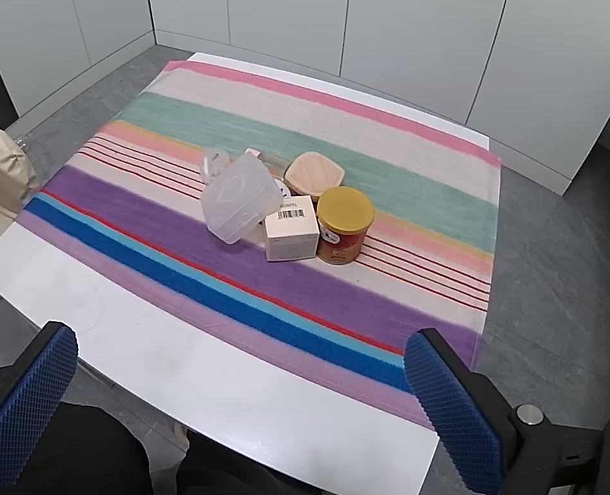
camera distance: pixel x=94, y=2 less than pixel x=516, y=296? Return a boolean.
false
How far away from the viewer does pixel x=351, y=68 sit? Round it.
I'd say 126 cm.
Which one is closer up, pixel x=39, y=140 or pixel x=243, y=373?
Pixel x=243, y=373 is nearer.
